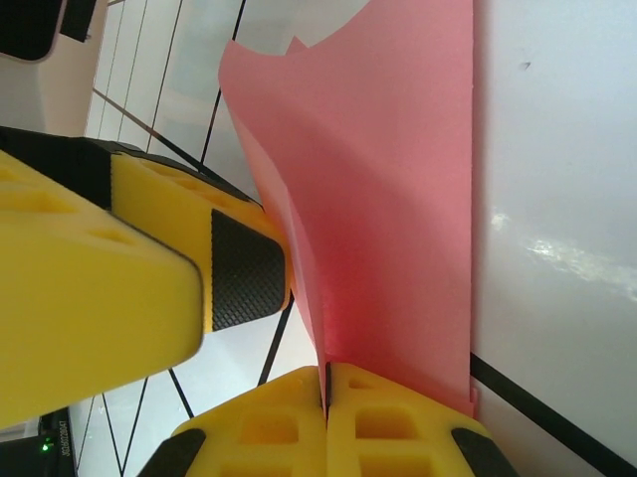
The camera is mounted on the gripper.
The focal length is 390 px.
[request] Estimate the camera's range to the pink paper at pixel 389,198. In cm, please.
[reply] approx. 9.7 centimetres
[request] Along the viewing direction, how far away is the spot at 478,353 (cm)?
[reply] approx. 7.9 centimetres
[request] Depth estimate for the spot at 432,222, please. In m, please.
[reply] approx. 0.088 metres
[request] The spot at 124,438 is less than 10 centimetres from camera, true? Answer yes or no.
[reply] no
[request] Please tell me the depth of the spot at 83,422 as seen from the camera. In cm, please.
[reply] approx. 34.6 centimetres
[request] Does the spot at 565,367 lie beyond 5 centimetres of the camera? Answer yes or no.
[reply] yes
